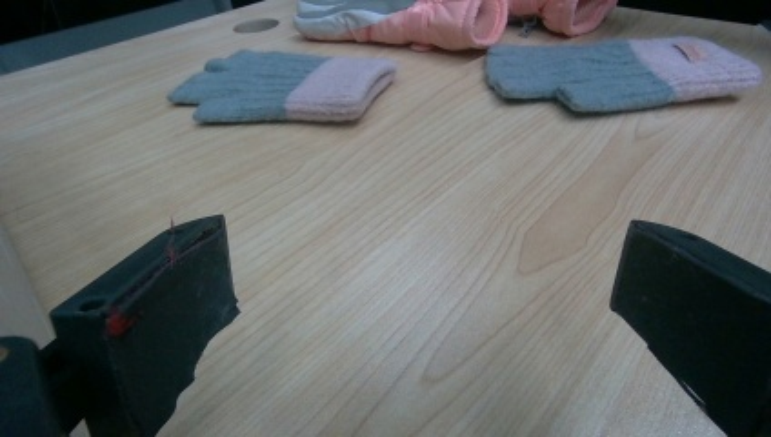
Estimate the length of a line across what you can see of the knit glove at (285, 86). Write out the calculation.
Actual size ≈ 15.8 cm
Edge pixels: (177, 88), (388, 85)
Apparent size = √((388 - 177)² + (88 - 85)²) = 211 px
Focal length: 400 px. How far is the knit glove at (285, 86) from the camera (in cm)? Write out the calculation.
Depth = focal length × actual size / apparent size = 400 × 15.8 / 211 = 30.0 cm
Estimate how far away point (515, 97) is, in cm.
26.7
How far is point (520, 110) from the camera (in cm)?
25.4
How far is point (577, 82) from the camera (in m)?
0.255
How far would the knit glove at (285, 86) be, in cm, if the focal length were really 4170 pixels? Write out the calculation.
Depth = focal length × actual size / apparent size = 4170 × 15.8 / 211 = 312.3 cm
